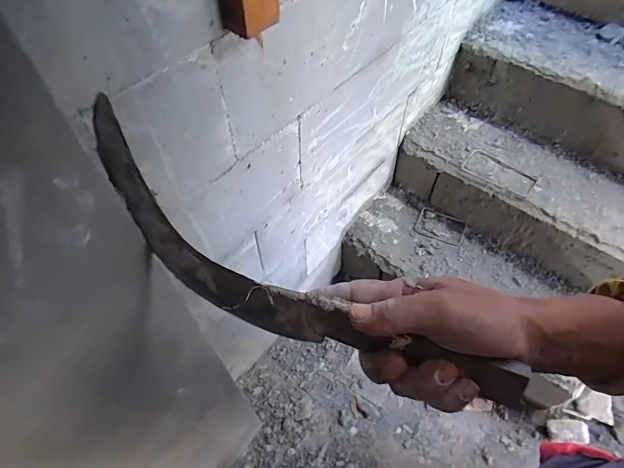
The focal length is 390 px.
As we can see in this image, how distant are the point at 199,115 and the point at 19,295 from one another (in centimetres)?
31.8

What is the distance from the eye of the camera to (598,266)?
101.4 centimetres

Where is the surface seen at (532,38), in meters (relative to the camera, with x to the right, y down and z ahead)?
(0.635, -0.561, 1.111)

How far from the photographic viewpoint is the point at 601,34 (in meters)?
1.095

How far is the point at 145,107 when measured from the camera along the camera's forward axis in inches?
17.50

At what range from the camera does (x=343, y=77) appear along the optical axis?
74.5 cm

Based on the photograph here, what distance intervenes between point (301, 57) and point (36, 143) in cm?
46.9

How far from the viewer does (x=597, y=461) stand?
1.948ft

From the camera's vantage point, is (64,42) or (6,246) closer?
(6,246)

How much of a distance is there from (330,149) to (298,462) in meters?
0.840

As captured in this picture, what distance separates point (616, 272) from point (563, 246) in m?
0.133

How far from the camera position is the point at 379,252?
1196 millimetres

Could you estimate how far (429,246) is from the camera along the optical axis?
1.194 metres

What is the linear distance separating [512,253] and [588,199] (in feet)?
0.780

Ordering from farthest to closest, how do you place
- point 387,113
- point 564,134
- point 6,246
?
point 564,134 → point 387,113 → point 6,246

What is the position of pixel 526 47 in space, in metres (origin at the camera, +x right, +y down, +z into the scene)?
(0.604, -0.527, 1.090)

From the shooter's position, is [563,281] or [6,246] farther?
[563,281]

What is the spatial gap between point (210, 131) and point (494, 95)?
3.180 ft

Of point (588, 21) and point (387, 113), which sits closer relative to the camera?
point (387, 113)

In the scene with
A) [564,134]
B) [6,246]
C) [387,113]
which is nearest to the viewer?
[6,246]

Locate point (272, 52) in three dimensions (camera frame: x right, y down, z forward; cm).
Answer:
(-5.7, -26.2, 56.0)

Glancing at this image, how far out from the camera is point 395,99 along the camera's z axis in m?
1.001

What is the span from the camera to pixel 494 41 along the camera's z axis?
1121mm
